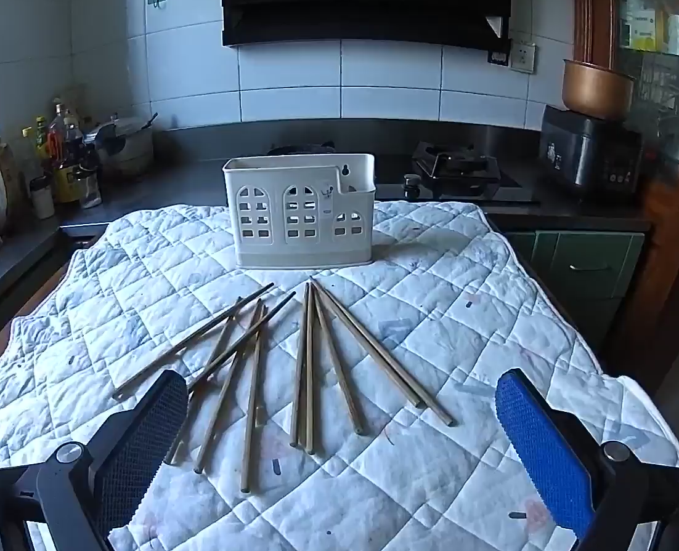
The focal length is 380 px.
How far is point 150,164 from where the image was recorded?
3.537 feet

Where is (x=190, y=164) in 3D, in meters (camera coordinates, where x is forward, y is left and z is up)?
(1.151, 0.492, 0.367)

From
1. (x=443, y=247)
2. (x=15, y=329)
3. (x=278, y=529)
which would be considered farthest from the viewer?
(x=443, y=247)

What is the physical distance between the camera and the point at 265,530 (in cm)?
21.3

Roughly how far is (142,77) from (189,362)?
115.1cm

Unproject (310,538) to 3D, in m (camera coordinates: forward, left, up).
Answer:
(0.210, 0.019, -0.176)

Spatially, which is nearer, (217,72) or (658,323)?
(658,323)

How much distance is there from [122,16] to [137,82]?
0.864ft

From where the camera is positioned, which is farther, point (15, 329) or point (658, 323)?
point (658, 323)

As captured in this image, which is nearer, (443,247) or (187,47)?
(443,247)

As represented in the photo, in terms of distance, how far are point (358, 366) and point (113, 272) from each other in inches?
15.97

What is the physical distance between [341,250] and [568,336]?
31.4 centimetres

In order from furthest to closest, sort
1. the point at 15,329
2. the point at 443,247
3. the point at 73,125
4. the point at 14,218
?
the point at 73,125, the point at 14,218, the point at 443,247, the point at 15,329

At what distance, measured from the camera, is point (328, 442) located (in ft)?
0.933

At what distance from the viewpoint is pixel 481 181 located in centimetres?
94.0

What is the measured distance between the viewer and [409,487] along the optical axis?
0.804ft

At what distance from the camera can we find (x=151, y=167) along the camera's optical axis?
1.098 m

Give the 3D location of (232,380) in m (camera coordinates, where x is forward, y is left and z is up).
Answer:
(0.340, 0.101, -0.100)

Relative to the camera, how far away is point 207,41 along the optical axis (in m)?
1.004

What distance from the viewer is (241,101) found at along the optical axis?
112.1 cm

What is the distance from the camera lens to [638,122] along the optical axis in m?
0.824

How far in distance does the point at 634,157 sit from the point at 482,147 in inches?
21.50

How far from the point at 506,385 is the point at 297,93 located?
1.201 metres
